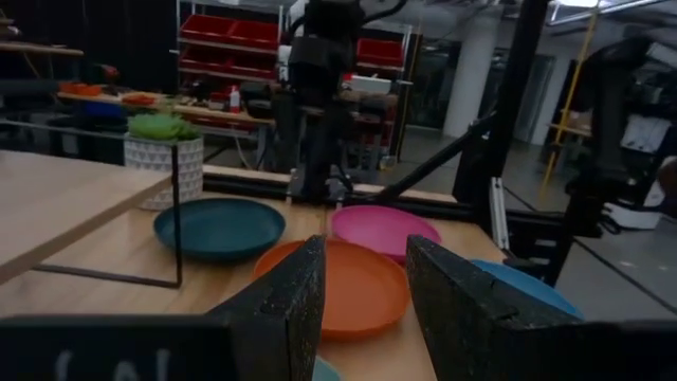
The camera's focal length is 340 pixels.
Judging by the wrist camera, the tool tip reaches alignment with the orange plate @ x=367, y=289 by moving down.
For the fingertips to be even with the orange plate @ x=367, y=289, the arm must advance 0.30 meters.
